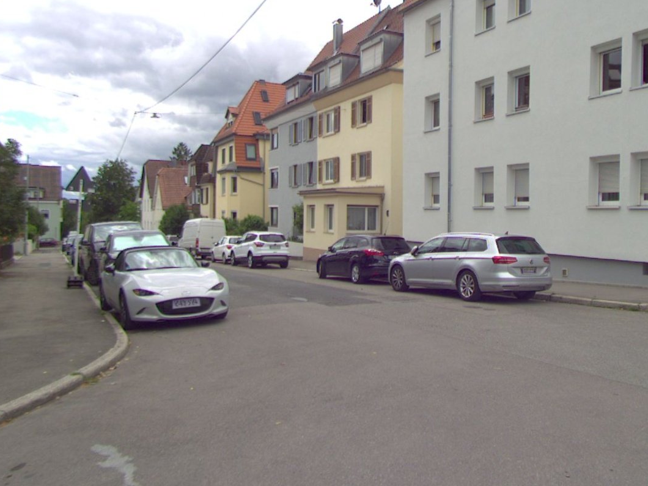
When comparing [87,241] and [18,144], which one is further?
[18,144]

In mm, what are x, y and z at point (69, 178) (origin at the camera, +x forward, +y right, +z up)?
(17811, -7261, 1783)

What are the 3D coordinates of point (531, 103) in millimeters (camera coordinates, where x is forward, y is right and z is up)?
(17421, 6123, 3971)

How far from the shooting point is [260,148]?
56719 millimetres

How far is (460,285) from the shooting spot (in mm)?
13289

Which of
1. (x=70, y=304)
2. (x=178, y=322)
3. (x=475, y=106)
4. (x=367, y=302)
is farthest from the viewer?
(x=475, y=106)

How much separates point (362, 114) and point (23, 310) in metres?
25.2

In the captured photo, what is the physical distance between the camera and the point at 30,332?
29.1 ft

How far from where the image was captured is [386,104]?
30833mm

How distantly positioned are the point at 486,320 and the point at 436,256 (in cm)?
432

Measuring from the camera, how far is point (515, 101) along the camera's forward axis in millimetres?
18476

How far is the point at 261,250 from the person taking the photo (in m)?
27.8

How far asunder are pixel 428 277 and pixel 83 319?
756cm

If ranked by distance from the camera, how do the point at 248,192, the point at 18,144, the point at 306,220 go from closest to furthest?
the point at 18,144
the point at 306,220
the point at 248,192

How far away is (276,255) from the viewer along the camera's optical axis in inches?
1100

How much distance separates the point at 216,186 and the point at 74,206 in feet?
152

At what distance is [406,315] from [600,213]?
786cm

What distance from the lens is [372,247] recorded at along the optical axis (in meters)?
17.4

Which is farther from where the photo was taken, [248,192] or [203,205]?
[203,205]

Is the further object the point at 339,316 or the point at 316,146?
the point at 316,146

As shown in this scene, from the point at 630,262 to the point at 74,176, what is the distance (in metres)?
15.3

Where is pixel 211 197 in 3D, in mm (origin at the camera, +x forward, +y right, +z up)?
(67305, -12255, 4812)

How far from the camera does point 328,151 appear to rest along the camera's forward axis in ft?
124
